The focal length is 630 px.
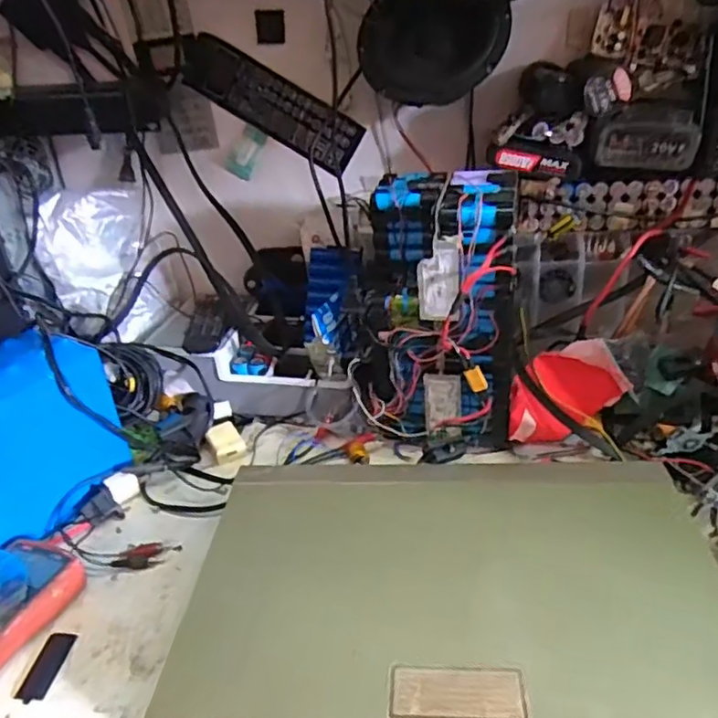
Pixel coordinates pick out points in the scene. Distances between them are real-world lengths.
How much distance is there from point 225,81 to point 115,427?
1.432 ft

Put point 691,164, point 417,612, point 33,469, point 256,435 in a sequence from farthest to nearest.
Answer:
point 256,435, point 691,164, point 33,469, point 417,612

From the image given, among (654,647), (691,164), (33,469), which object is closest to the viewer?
(654,647)

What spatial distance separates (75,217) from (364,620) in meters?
0.626

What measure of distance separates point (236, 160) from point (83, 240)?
0.227 metres

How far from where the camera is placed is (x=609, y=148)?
683 millimetres

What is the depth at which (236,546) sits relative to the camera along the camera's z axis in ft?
1.797

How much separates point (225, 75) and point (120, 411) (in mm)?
427

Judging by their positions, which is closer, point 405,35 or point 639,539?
point 639,539

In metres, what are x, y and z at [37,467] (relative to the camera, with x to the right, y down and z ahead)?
(-0.317, 0.107, 0.625)

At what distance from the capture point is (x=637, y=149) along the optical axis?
68.0 cm

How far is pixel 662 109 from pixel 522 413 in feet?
1.167

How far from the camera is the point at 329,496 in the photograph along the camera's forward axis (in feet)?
2.013

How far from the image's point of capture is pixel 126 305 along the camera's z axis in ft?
2.652

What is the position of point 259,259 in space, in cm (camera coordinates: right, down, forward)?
(-13.3, -13.3, 85.1)

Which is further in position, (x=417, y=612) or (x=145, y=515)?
(x=145, y=515)

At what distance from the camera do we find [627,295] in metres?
0.738

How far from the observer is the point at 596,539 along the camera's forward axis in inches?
20.76

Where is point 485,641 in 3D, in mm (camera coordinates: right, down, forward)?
(92, 204, 458)

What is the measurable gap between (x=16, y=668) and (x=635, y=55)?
2.739ft

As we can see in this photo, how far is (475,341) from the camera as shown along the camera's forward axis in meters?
0.646

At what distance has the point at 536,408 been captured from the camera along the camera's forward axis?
0.695 m
